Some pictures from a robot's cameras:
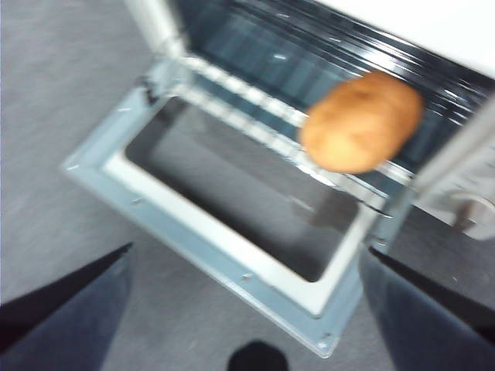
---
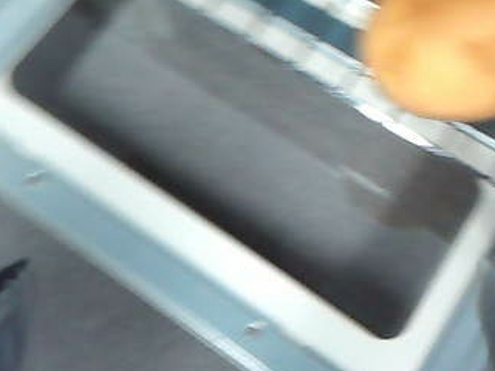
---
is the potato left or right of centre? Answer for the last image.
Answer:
right
